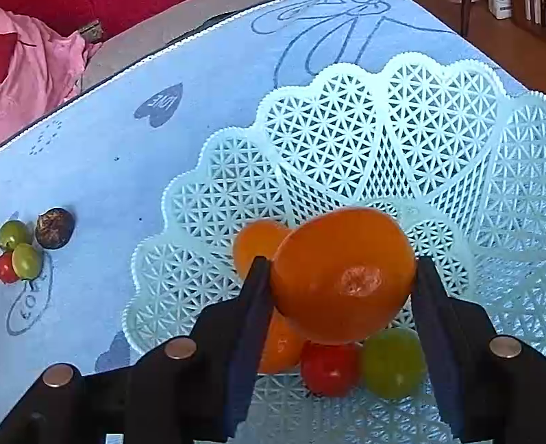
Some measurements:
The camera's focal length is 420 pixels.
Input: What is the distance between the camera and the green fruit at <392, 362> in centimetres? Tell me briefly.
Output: It's roughly 15.3 centimeters from the lens.
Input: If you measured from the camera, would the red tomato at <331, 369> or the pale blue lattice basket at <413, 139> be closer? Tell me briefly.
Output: That would be the red tomato.
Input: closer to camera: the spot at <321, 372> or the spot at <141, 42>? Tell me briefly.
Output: It looks like the spot at <321, 372> is nearer.
